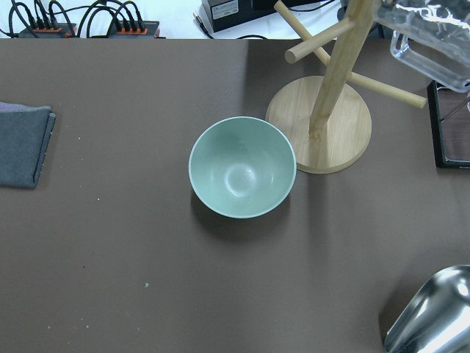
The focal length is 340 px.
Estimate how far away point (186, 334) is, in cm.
42.0
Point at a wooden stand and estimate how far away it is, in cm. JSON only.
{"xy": [322, 115], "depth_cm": 44.2}
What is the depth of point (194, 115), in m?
0.511
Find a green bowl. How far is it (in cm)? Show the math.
Location: (242, 159)
Endpoints: (189, 167), (295, 167)
Size in the image = 295 - 189 = 106 px
Physical size ≈ 13.3 cm
Depth = focal length * physical size / size in the image = 340 * 13.3 / 106 = 42.7 cm
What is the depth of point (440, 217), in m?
0.448
